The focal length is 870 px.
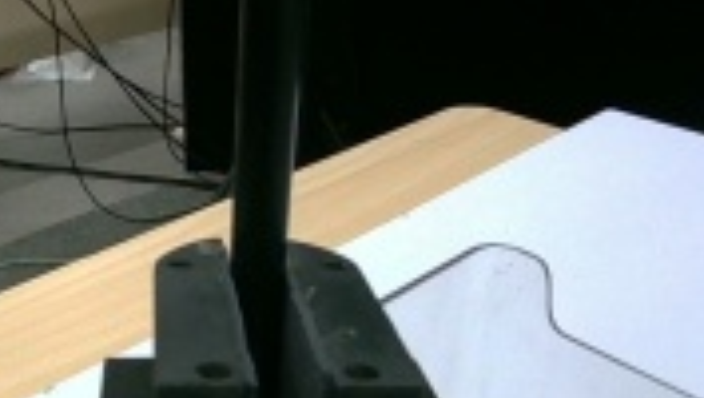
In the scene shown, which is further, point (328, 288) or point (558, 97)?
point (558, 97)

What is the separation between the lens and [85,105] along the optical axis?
2.24 metres

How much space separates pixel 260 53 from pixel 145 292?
31.5 cm

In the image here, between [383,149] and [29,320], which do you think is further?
[383,149]

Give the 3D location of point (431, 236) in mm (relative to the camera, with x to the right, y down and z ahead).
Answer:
(35, 18, 413)

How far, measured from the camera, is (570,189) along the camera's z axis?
1.500ft

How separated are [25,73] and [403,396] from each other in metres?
2.51

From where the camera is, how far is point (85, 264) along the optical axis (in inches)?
15.83

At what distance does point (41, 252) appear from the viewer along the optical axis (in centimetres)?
159.5

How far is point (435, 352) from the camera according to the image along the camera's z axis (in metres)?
0.20

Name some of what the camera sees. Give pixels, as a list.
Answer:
- thin black pen (260, 101)

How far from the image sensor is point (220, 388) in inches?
3.00

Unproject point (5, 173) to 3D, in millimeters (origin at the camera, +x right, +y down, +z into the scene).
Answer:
(-790, -63, 1882)

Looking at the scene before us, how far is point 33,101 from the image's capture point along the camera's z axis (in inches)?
88.37

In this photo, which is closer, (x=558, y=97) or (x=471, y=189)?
(x=471, y=189)

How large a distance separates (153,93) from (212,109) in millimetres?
497

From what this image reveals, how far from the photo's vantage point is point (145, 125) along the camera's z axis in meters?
2.14

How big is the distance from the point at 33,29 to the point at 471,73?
2.769 feet
